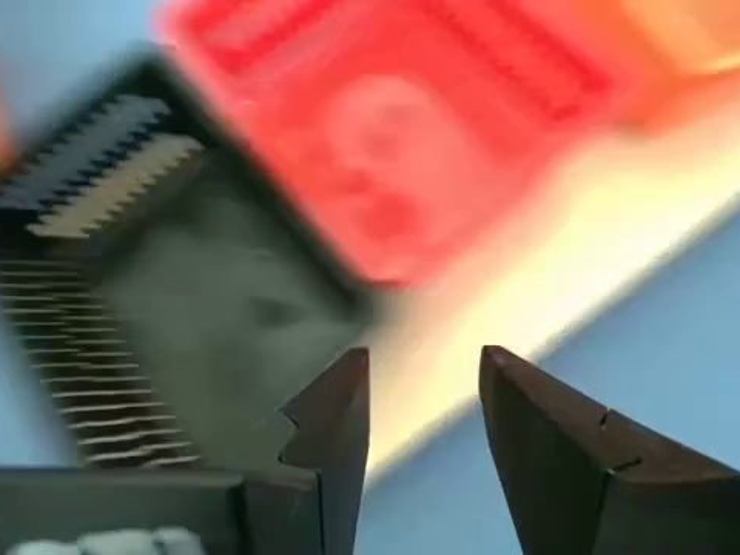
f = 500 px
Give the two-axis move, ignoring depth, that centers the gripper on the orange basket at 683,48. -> right: 4.3 in, up: 2.9 in
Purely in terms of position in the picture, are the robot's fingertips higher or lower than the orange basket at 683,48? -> lower
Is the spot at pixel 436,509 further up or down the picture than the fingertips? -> down
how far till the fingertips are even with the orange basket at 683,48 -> 4.6 in
